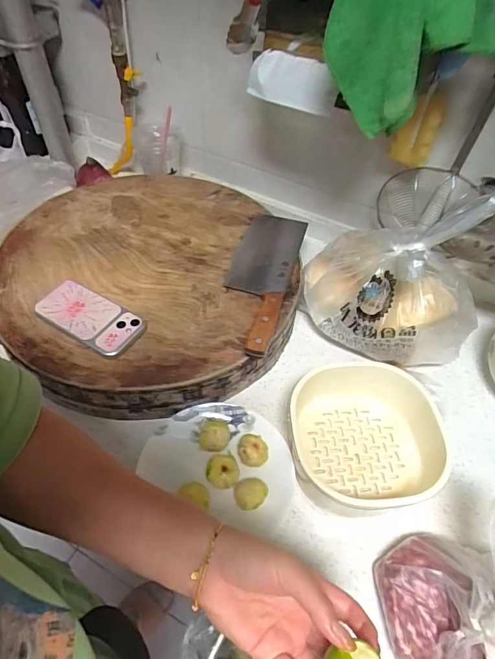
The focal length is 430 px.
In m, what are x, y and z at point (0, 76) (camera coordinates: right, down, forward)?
(-0.460, -0.471, 0.799)

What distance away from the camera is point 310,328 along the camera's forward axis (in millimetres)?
699

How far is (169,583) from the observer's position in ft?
1.056

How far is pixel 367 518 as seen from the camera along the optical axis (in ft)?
1.688

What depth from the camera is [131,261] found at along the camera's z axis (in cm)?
67.7

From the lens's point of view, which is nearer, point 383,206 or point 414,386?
point 414,386

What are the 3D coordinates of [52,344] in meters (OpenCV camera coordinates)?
(-0.259, 0.020, 0.569)

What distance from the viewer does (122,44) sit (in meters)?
0.736

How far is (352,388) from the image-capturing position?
58.6cm

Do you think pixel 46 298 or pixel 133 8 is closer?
pixel 46 298

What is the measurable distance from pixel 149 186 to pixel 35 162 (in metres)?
0.256

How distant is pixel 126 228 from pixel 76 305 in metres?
0.191

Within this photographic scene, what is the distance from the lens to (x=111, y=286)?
25.25 inches

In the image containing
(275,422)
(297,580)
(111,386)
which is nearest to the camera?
(297,580)

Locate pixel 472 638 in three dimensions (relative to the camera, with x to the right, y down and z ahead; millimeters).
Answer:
(195, 267, 371)

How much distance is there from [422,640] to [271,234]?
1.855 ft

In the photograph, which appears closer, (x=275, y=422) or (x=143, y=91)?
(x=275, y=422)

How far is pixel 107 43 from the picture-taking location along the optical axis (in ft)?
2.483

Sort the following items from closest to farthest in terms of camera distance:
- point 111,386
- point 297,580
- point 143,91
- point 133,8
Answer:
1. point 297,580
2. point 111,386
3. point 133,8
4. point 143,91

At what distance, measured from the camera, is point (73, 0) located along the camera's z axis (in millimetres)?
753

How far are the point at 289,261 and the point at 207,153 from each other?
327mm

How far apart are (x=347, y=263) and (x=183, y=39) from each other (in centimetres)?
52.3

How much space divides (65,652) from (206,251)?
0.548m
